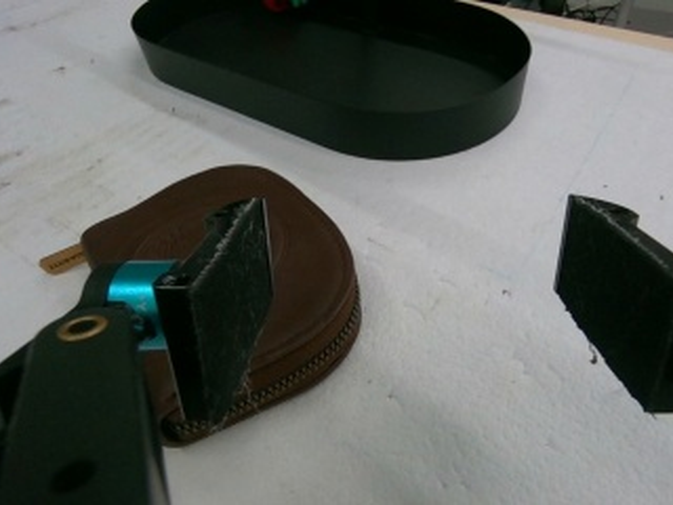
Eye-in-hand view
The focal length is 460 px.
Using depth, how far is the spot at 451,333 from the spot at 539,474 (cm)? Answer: 5.4 centimeters
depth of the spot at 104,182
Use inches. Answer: 10.1 inches
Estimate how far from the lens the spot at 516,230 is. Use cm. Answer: 19.9 centimeters
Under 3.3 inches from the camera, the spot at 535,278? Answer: no
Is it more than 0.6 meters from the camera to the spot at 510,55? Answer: no
